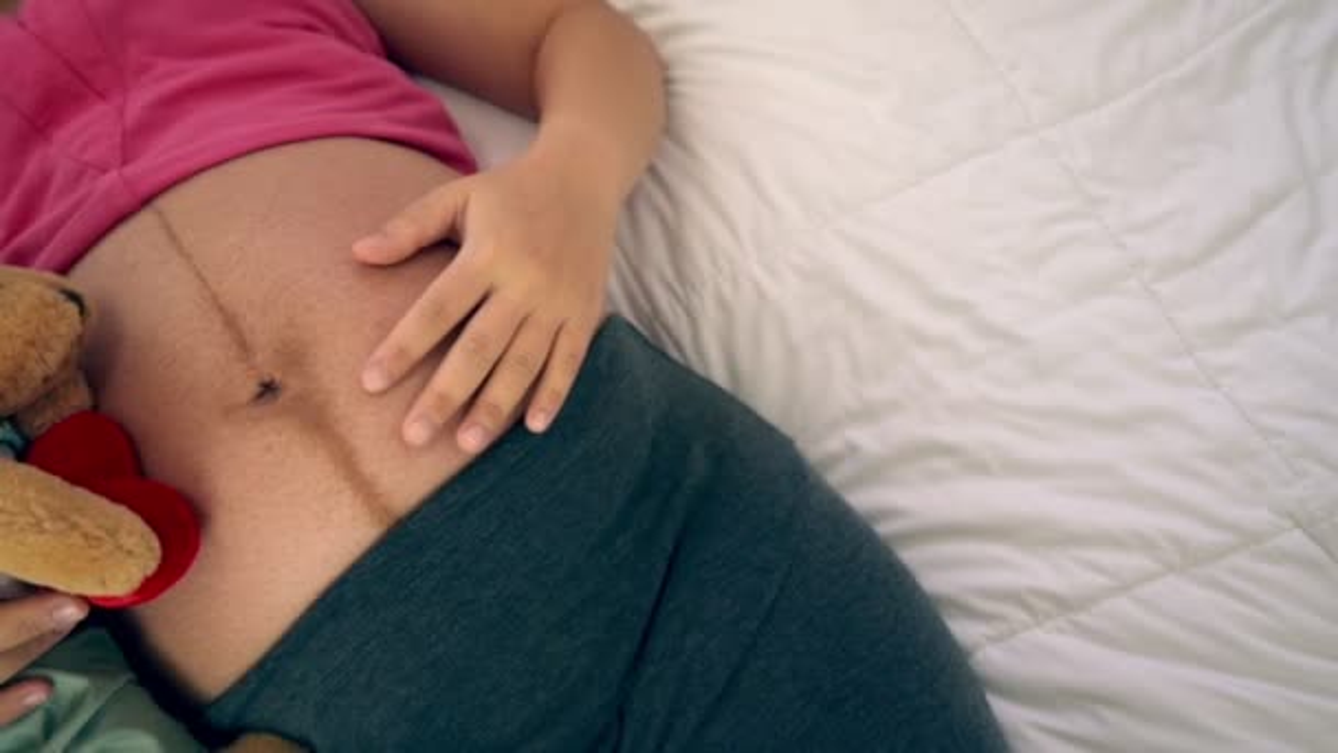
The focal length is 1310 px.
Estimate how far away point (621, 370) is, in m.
0.75
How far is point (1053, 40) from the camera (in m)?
0.84
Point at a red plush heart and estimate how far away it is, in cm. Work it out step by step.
Location: (126, 487)
Edge pixels: (62, 421), (183, 573)
Span in pixels = sqrt((183 - 62)^2 + (573 - 421)^2) = 194 px
Actual span: about 10.0 cm
Depth = focal length * actual span / span in pixels = 1310 * 10.0 / 194 = 67.5 cm
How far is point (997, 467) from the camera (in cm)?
82.3
